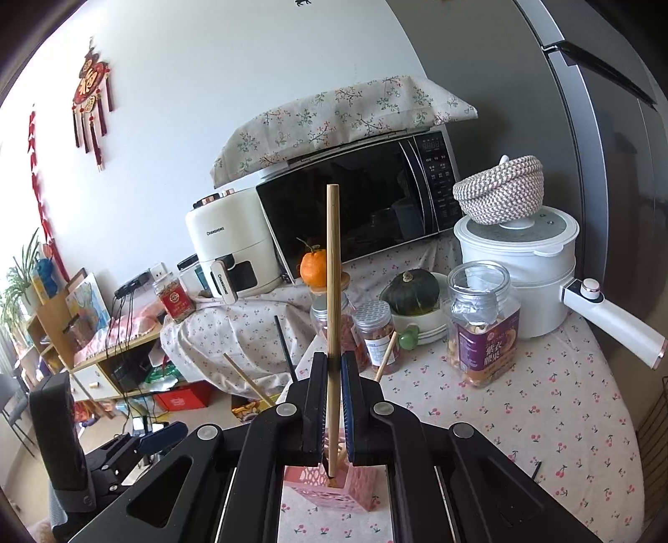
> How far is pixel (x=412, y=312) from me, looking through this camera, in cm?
The range from the camera to pixel (x=412, y=312) is 42.9 centimetres.
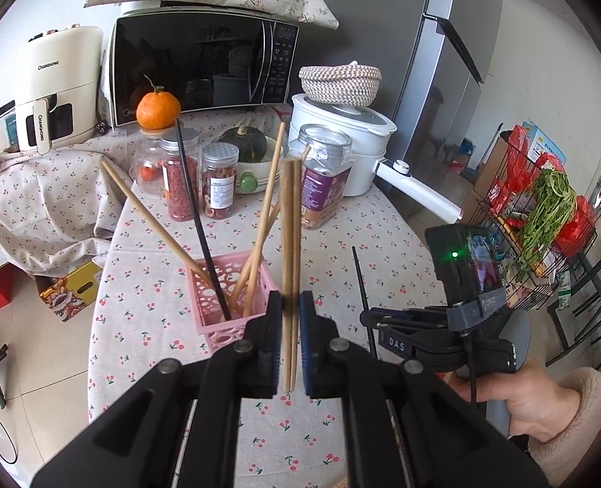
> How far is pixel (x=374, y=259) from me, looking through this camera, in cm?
The range from the camera to pixel (x=374, y=259) is 41.3 centimetres.
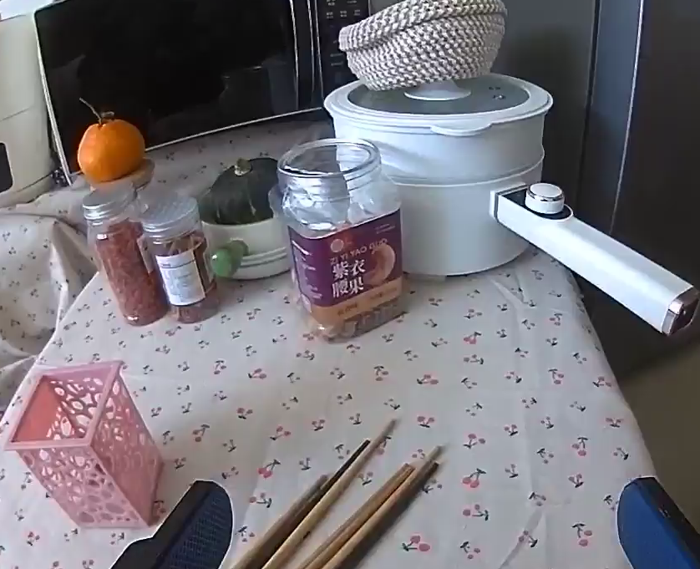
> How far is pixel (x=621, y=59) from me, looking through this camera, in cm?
The range from the camera to pixel (x=621, y=59) is 46.7 centimetres.
